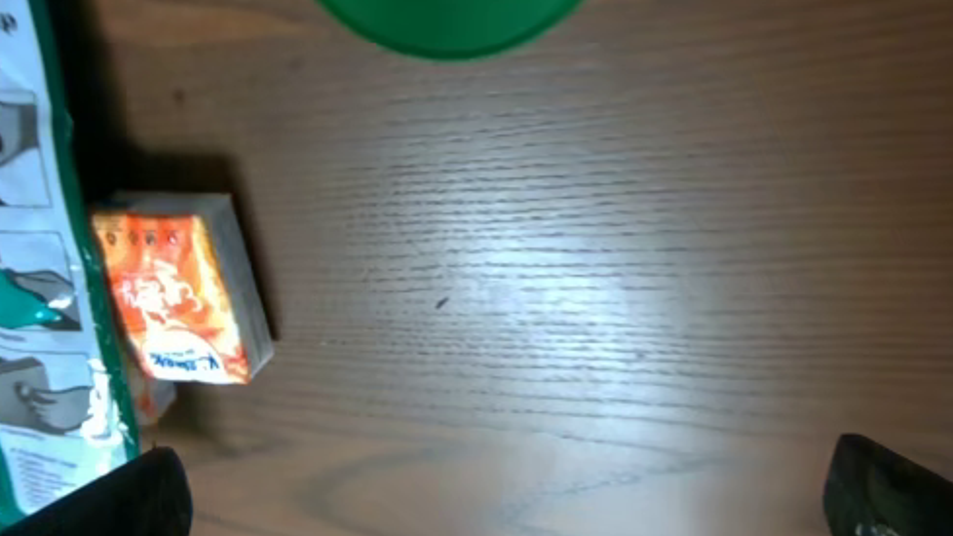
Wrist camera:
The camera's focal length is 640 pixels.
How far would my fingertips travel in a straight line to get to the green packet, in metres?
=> 0.251
